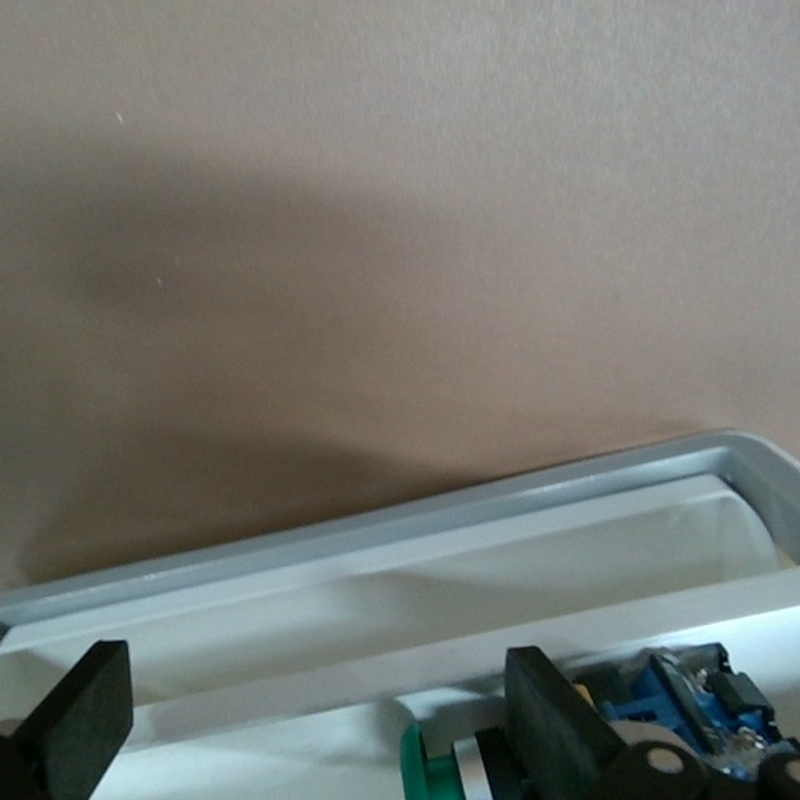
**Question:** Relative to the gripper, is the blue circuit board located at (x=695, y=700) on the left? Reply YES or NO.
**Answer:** NO

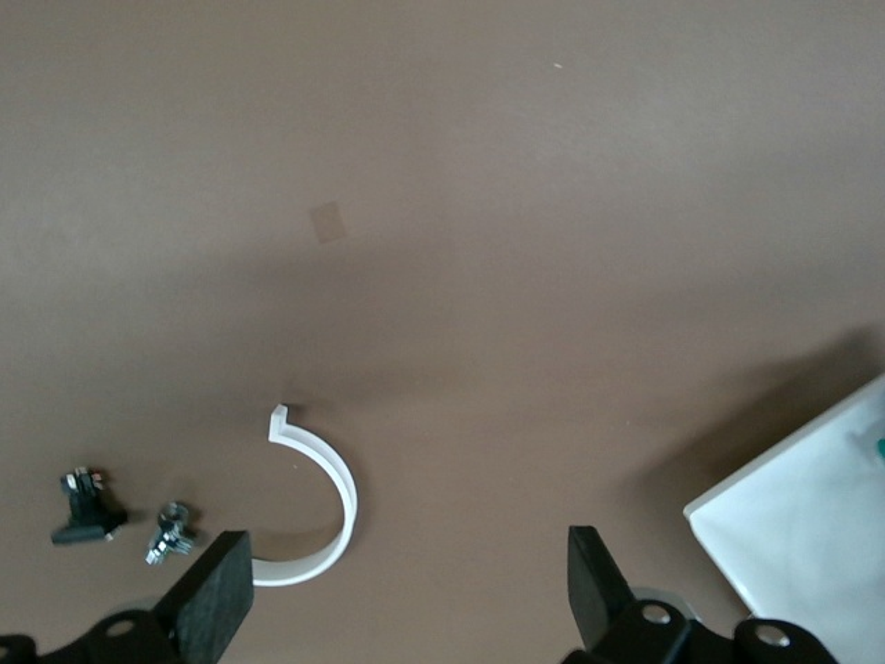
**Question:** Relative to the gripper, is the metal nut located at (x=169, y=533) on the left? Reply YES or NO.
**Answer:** YES

